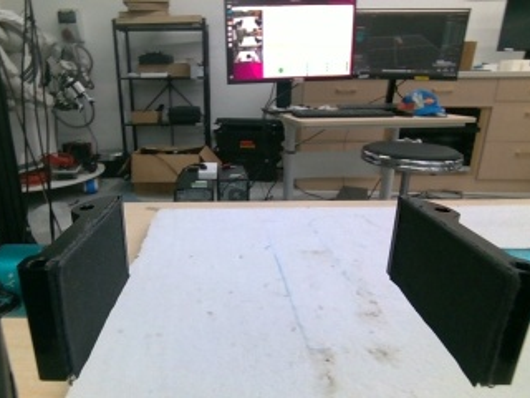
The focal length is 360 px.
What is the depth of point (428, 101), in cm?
166.7
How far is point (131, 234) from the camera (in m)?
0.420
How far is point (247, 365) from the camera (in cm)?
21.3
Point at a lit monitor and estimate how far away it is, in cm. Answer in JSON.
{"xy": [290, 40], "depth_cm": 171.7}
